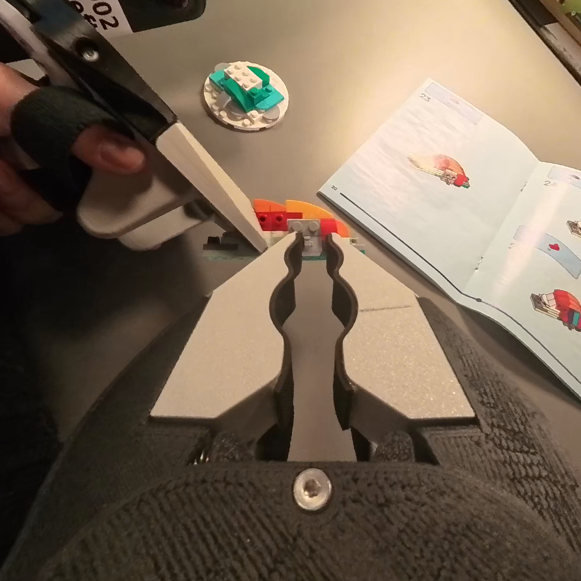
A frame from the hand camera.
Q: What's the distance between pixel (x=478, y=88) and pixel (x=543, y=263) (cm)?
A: 18.3
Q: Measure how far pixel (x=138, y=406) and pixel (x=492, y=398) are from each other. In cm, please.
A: 7.4
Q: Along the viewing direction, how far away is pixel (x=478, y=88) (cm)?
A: 28.1
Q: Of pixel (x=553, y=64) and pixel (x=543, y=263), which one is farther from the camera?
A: pixel (x=553, y=64)
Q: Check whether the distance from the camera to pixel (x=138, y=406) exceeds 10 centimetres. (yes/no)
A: No
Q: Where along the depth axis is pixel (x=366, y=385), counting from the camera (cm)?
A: 7.1
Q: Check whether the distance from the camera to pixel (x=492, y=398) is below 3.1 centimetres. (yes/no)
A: No
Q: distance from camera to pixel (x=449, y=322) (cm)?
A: 8.5
